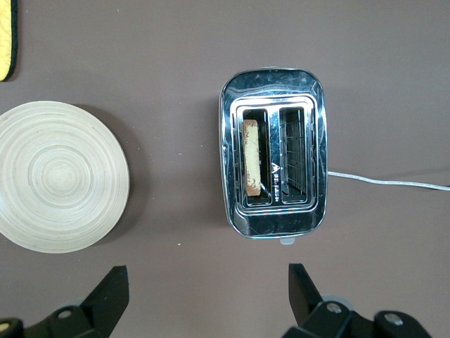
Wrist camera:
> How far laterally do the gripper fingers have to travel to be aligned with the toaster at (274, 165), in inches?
Probably 3.2 in to the right.
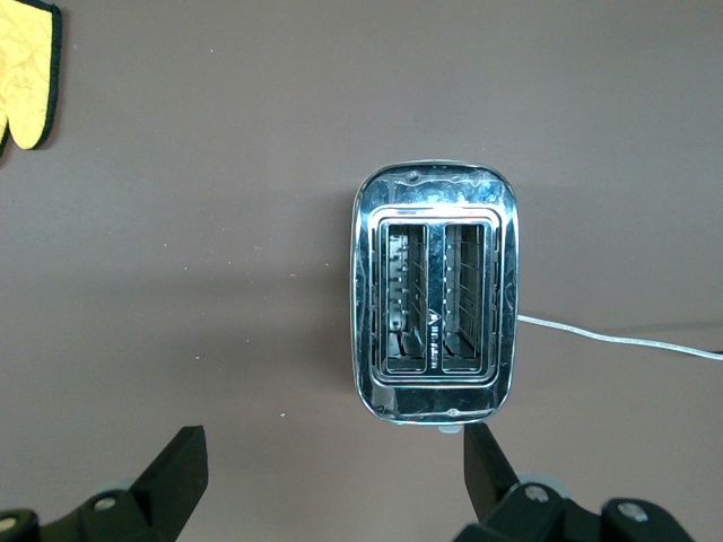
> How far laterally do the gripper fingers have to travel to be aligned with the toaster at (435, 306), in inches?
Probably 3.1 in to the right.
